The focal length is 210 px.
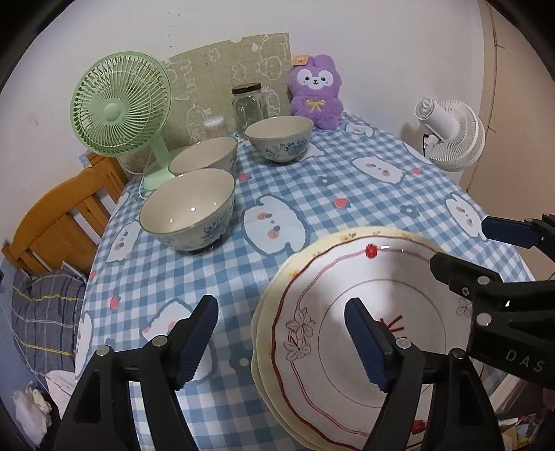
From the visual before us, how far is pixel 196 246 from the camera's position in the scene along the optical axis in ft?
0.74

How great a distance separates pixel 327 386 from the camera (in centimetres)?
12.5

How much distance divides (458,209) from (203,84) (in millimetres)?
627

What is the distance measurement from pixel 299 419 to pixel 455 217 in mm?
335

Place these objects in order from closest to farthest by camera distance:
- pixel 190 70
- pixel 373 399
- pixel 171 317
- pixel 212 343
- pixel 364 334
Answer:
pixel 364 334
pixel 373 399
pixel 212 343
pixel 171 317
pixel 190 70

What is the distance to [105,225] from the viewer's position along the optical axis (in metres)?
0.57

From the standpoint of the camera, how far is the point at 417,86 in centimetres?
52.4

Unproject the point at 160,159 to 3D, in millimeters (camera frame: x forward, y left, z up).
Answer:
(421, 284, 198)

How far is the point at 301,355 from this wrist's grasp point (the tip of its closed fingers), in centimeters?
4.7

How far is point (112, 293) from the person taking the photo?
24.1cm

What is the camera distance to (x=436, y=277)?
0.359 ft

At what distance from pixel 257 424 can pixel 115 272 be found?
298 millimetres

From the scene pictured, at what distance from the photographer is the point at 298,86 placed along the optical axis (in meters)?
0.43

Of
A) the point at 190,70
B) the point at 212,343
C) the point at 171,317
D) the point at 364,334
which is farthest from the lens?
the point at 190,70

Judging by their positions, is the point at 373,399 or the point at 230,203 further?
the point at 230,203

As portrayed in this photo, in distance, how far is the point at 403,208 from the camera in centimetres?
27.0

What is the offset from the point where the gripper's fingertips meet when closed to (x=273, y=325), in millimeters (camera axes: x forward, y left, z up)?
(15, 5, -25)

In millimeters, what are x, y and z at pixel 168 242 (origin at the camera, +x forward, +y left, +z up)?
(209, 121, 0)

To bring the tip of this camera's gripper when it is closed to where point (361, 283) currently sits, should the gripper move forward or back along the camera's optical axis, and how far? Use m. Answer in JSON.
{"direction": "forward", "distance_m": 0.050}

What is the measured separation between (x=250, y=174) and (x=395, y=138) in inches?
13.68

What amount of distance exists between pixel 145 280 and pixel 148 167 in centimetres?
35.5

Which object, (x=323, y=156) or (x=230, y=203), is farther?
(x=323, y=156)

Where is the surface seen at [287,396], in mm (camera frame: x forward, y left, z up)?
(109, -5, -97)

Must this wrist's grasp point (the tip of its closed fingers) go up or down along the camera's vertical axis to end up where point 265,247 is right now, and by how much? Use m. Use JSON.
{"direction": "up", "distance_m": 0.029}

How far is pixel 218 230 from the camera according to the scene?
0.765 feet

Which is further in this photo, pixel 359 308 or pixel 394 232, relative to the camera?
pixel 394 232

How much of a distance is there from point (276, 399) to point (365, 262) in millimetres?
134
